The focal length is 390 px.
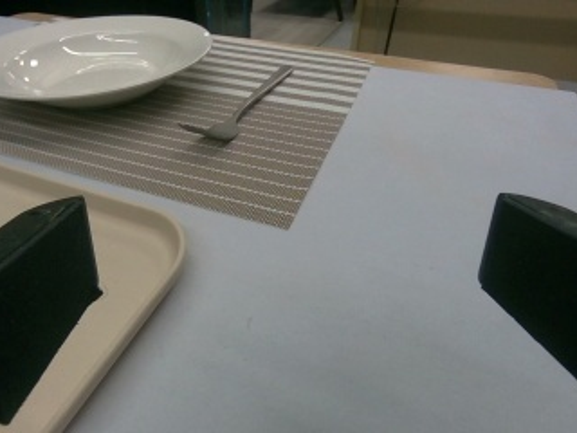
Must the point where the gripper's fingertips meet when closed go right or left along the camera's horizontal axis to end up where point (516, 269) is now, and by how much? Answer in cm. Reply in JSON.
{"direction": "right", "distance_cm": 4.5}

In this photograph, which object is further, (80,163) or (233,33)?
(233,33)

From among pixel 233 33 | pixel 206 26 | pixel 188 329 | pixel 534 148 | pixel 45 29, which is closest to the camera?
pixel 188 329

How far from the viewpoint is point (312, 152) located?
0.283 m

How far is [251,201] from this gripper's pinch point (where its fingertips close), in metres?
0.128

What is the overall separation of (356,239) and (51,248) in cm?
16.8

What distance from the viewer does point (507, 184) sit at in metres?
0.259

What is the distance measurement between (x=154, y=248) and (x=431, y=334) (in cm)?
13.8

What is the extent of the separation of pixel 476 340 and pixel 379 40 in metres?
1.475

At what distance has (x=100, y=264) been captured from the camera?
19.0 cm

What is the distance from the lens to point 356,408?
5.77 inches

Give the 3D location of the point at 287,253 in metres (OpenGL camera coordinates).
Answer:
(-0.001, -0.019, -0.206)

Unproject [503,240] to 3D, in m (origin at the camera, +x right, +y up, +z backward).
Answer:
(0.044, -0.005, -0.084)

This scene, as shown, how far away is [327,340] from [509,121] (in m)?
0.260

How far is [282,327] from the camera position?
17.2 centimetres

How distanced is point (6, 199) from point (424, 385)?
0.804 feet

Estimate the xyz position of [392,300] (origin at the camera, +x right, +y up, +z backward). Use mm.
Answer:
(48, -39, -186)

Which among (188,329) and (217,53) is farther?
(217,53)

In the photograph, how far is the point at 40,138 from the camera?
0.286 meters

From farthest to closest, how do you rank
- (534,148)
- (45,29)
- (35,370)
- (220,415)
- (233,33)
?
(233,33)
(45,29)
(534,148)
(220,415)
(35,370)

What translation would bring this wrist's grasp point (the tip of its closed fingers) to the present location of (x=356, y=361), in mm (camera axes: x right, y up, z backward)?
(27, -53, -49)

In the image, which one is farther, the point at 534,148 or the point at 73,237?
the point at 534,148

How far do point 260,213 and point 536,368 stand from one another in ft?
0.481

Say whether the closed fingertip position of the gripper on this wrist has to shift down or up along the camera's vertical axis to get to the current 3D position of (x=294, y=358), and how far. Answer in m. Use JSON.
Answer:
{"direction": "down", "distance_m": 0.052}

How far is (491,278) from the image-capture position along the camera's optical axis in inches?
3.46

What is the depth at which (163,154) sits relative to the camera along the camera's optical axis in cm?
27.5

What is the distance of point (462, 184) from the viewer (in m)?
0.257
